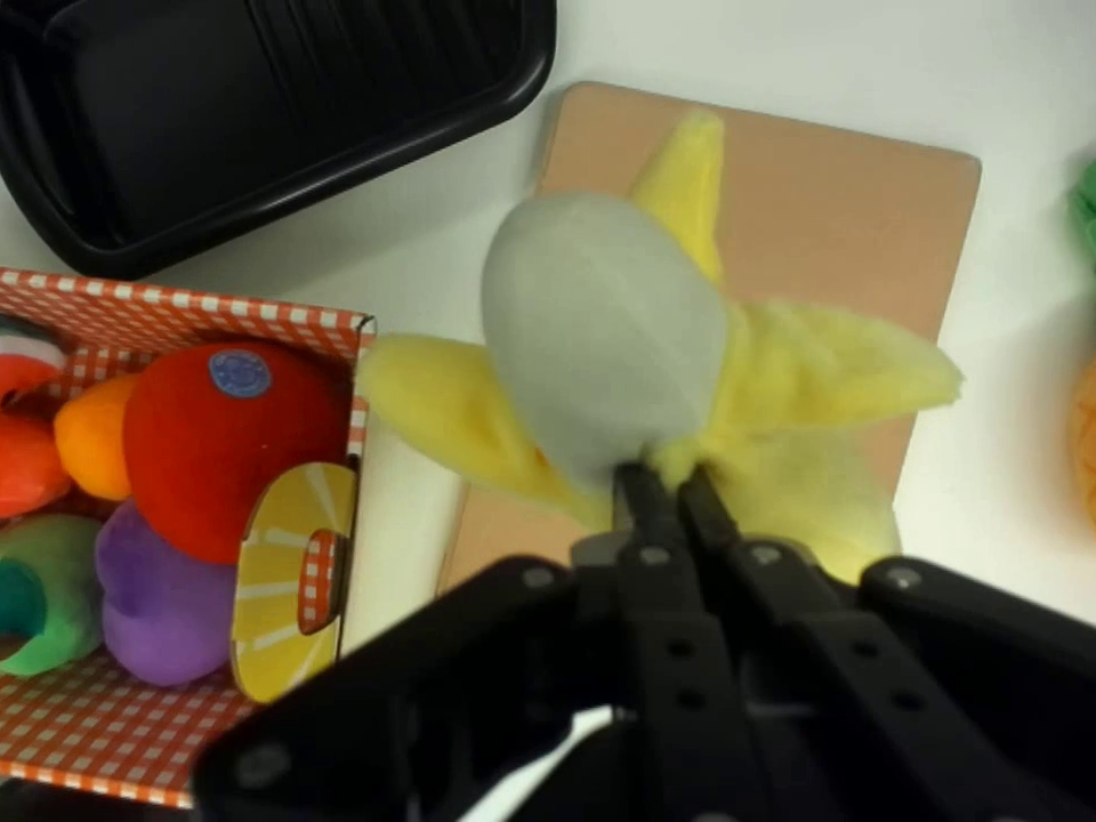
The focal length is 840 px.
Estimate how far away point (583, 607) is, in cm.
12.3
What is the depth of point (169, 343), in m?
0.35
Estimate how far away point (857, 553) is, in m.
0.15
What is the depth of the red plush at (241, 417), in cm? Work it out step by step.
Physical span ≈ 8.2 cm
Opposite edges: (142, 512), (308, 355)
Span in pixels = √((308 − 142)² + (512 − 355)²) = 228 px
Depth = focal length × physical span / span in pixels = 840 × 8.2 / 228 = 30.2 cm
